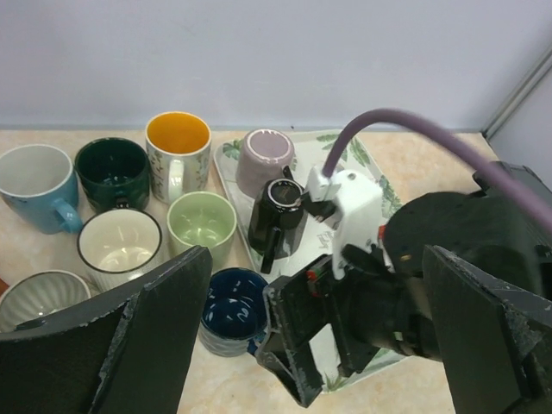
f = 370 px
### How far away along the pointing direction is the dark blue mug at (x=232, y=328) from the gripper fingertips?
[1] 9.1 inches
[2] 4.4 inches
2

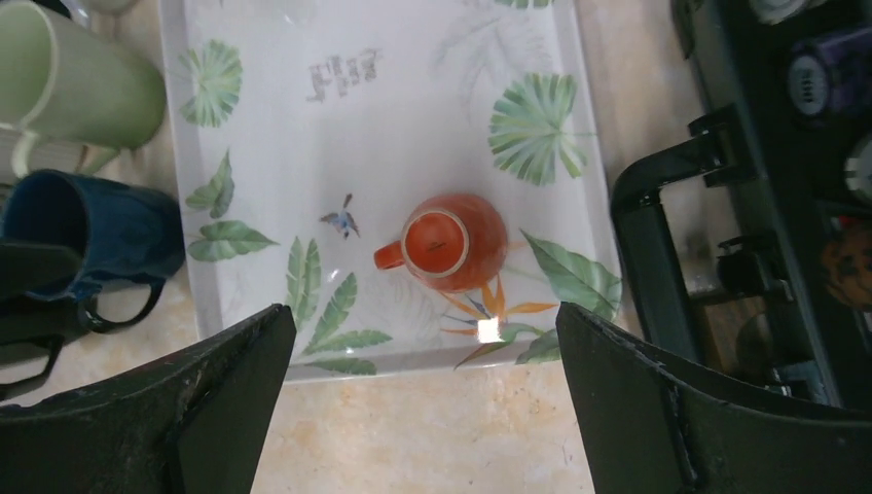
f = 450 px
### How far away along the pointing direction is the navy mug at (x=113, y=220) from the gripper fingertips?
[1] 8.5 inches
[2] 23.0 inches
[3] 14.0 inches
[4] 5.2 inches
4

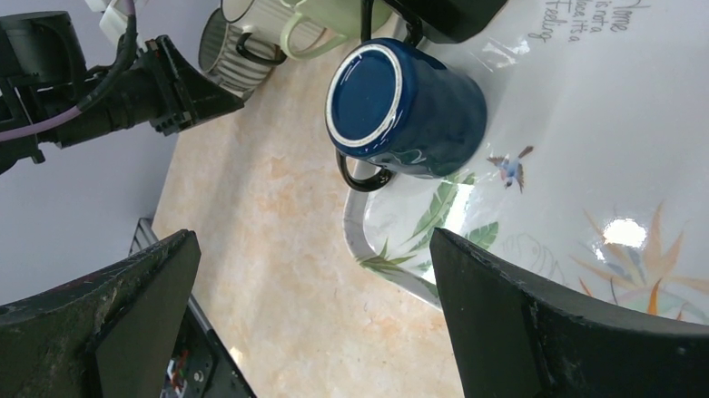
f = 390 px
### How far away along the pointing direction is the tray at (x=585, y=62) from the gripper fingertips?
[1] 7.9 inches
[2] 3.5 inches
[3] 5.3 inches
3

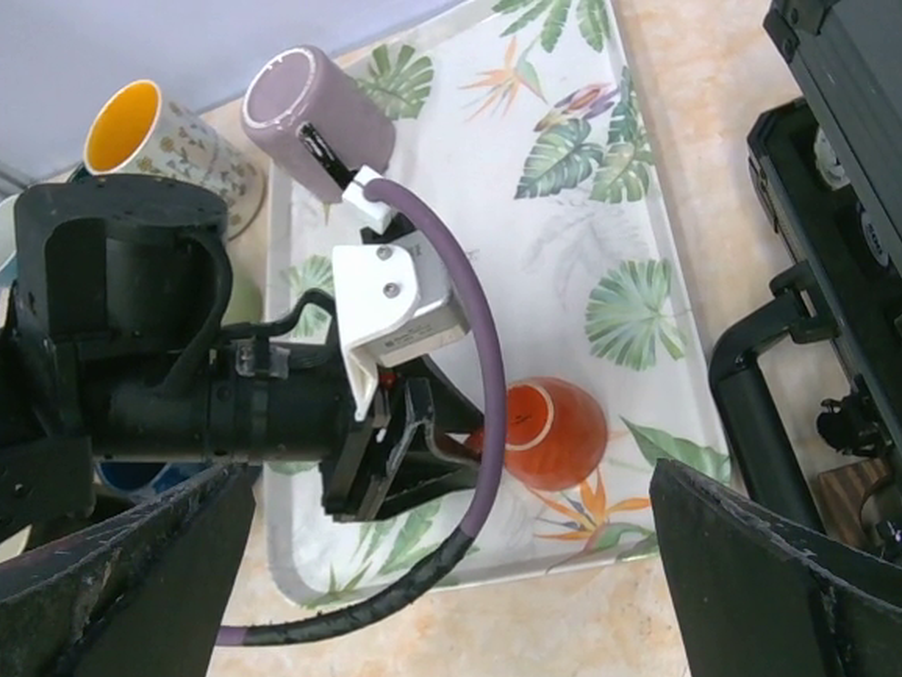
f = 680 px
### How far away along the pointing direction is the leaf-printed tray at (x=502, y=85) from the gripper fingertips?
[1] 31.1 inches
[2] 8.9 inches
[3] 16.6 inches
3

